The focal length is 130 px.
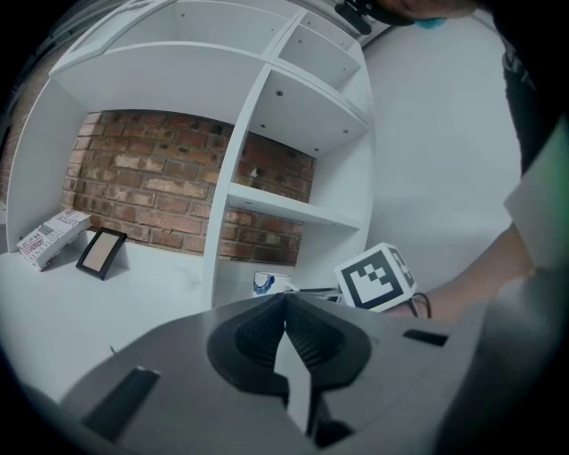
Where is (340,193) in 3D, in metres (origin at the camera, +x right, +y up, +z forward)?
(0.148, 0.090, 0.337)

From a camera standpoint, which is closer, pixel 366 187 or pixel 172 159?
pixel 366 187

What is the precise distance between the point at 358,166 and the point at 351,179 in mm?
37

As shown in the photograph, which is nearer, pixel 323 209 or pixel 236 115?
pixel 323 209

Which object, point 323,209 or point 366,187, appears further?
point 366,187

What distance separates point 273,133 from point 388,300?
0.465m

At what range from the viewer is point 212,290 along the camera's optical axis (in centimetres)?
17.0

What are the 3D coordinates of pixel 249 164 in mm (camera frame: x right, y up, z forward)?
(-128, 227, 456)

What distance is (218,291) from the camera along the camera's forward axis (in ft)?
1.104

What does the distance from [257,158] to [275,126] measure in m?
0.156

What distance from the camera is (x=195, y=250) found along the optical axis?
1.354 feet

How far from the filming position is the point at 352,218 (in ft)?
0.948

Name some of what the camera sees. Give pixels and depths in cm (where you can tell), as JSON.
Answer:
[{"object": "brick wall", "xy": [161, 177]}, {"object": "cup", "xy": [265, 283], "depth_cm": 24.2}]

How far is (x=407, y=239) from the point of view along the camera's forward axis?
0.435 meters

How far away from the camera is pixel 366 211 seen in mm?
267

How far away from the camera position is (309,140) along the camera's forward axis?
0.368 meters

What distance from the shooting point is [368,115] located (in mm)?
264

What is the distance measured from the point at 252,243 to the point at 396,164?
746 millimetres
